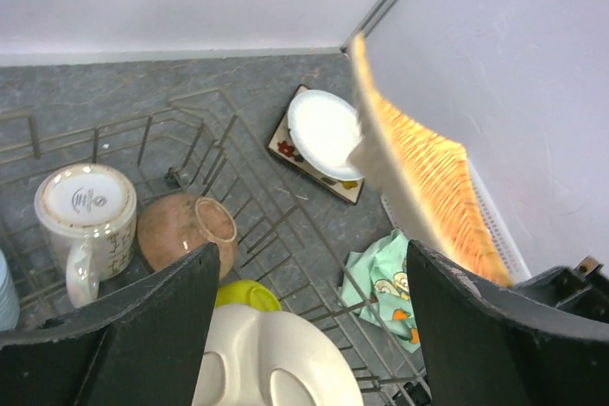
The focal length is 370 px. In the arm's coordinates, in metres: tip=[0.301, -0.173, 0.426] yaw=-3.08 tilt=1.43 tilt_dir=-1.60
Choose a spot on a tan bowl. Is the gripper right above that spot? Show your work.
Tan bowl: at (187, 220)
Going straight down, the gripper lands at: (150, 360)
Gap right in the picture ≈ -0.007 m (measured parallel to the ground, though from here the point appears right of the landing spot)
Gap up in the picture ≈ 0.133 m
Picture right, in the arm's axes = (cos(yaw), sin(yaw)) = (cos(-3.08), sin(-3.08)) = (-0.998, -0.062)
Picture up, in the arm's axes = (-sin(yaw), cos(yaw)) = (0.062, -0.998)
Move = gap right × picture right + gap up × picture up = -0.007 × (-0.998, -0.062) + 0.133 × (0.062, -0.998) = (0.015, -0.132) m
New position = tip + move = (0.301, -0.173) + (0.015, -0.132) = (0.316, -0.305) m
Length of the move = √(0.015² + (-0.132)²) = 0.133 m
Lined up (within 0.02 m)? 0.133 ≥ 0.02, so no
